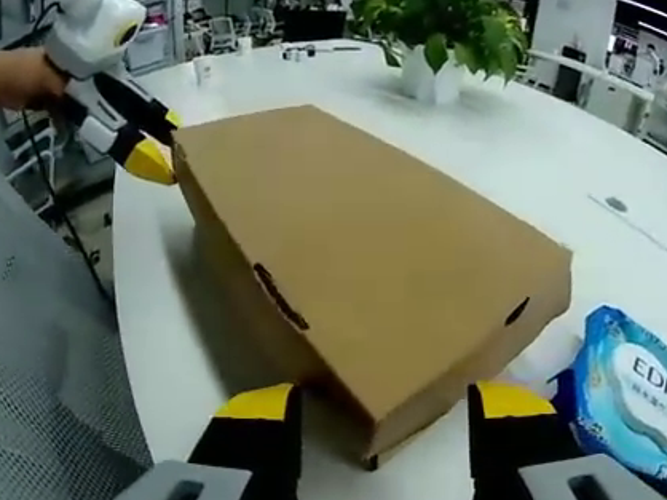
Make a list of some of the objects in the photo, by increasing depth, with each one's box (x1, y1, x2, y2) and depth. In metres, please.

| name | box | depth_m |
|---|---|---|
| white office chair | [207, 18, 238, 54] | 4.287 |
| white office chair | [251, 8, 276, 40] | 4.778 |

